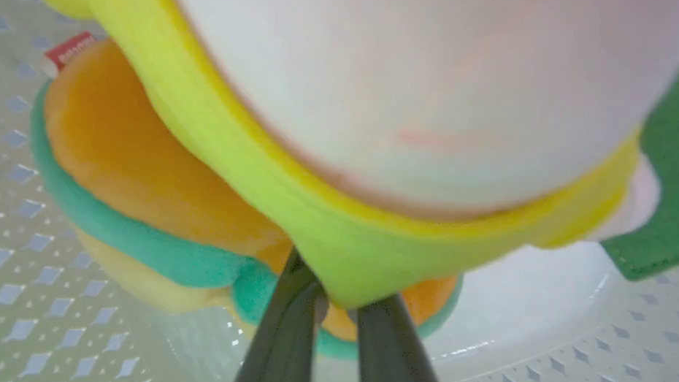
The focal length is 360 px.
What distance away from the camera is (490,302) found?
180mm

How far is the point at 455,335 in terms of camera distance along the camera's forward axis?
180 mm

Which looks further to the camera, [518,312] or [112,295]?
[518,312]

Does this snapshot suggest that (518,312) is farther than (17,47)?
Yes

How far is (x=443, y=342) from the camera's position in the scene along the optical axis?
18.0 centimetres

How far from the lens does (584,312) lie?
17.6 centimetres

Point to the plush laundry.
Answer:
[438,73]

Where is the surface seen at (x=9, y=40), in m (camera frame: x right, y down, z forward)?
(-0.105, -0.048, 0.110)

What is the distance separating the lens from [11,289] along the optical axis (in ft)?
0.380

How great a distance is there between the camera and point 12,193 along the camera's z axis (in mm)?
121

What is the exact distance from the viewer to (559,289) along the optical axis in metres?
0.179

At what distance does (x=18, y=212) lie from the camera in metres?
0.123

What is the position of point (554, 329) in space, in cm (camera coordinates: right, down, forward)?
(10.9, 7.1, 17.7)

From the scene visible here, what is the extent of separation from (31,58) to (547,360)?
0.247m

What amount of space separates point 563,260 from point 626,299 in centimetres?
3.3

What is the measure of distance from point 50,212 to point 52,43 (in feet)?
0.205

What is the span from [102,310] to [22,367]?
3.8 cm
